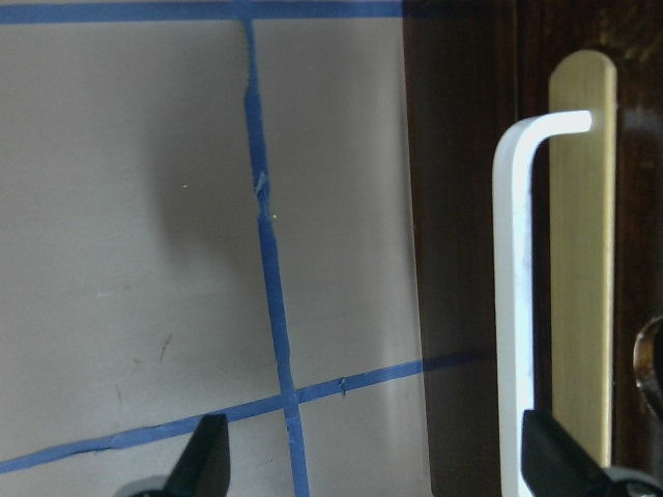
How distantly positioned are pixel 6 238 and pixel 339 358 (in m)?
0.209

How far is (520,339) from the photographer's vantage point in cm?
17.2

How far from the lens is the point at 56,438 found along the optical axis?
282mm

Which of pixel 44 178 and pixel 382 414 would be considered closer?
pixel 44 178

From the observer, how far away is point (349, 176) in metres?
0.312

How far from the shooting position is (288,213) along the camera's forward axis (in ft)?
0.997

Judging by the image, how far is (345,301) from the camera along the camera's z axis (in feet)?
1.058

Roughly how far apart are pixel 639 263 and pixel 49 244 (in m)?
0.283

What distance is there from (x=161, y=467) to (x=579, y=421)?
0.802 ft

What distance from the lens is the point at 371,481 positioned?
34.6cm

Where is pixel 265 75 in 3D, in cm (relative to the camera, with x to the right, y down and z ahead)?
(-4.1, -10.6, 28.9)

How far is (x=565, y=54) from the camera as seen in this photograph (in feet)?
0.587

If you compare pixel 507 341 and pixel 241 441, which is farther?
pixel 241 441

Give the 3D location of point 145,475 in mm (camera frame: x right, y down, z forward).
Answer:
(-118, 141, 299)

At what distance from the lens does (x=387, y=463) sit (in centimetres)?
34.8

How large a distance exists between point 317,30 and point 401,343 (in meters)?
0.213

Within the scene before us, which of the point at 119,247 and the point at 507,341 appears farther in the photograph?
the point at 119,247
